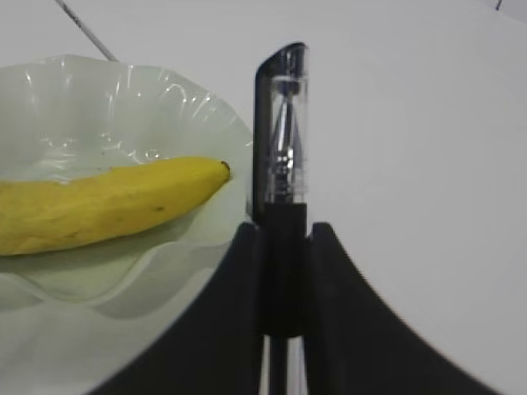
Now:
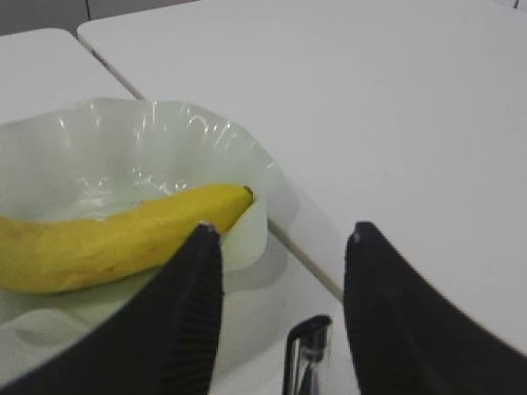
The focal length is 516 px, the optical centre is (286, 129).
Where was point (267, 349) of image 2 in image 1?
hidden
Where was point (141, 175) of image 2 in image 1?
[111, 140]
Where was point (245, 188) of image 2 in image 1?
[222, 163]
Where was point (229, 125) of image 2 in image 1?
[209, 98]
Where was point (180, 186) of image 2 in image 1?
[151, 156]
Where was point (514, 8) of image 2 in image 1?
[497, 10]
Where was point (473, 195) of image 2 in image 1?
[447, 190]
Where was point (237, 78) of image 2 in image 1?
[216, 50]
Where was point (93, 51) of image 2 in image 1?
[64, 5]
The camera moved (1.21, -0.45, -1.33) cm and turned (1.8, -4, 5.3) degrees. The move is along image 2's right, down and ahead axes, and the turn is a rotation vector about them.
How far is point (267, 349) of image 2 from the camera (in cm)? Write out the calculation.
In image 1: hidden, so can't triangulate
Estimated depth ~ 29.8 cm
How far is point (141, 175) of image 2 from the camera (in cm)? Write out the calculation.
In image 1: (111, 140)
Lens distortion: small
Without the rotation = (111, 140) rotated by (-1.8, 4, -5.3) degrees = (152, 170)
Disparity in x = 152 - 141 = 11 px
Pixels from centre = 152 - 286 = -134 px
Depth = (focal length * move right - pixels from centre * move ahead) / disparity = (516 * 1.21 - (-134) * (-1.33)) / 11 = (624.36 - 178.22) / 11 = 446.14 / 11 = 40.6 cm
